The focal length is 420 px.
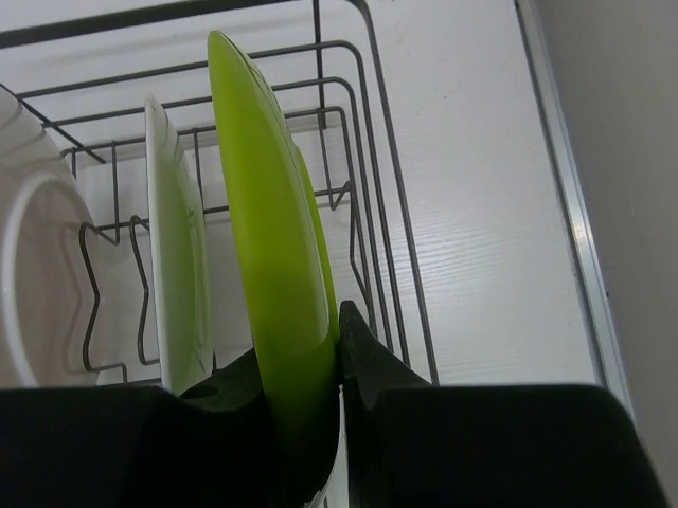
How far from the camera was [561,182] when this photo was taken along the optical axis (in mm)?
314

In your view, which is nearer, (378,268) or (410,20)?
(378,268)

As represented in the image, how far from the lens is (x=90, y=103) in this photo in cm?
33.0

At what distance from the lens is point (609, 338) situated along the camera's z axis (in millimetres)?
301

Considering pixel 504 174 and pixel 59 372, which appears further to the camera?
pixel 504 174

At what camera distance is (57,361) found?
0.18m

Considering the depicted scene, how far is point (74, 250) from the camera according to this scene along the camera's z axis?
0.700 ft

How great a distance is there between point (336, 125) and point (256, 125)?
0.786ft

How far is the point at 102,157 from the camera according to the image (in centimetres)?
32.3

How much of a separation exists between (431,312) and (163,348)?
20.2 centimetres

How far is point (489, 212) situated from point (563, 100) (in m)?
0.13

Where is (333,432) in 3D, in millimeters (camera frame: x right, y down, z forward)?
(-2, 40, 94)

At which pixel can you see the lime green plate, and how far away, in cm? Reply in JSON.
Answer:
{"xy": [266, 234], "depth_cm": 8.2}

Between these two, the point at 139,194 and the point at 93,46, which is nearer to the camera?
the point at 139,194

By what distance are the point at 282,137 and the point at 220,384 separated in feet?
0.17

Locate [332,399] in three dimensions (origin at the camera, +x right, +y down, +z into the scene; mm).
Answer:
(-2, 31, 92)

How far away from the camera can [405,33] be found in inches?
12.81

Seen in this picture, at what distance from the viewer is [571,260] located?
296 millimetres
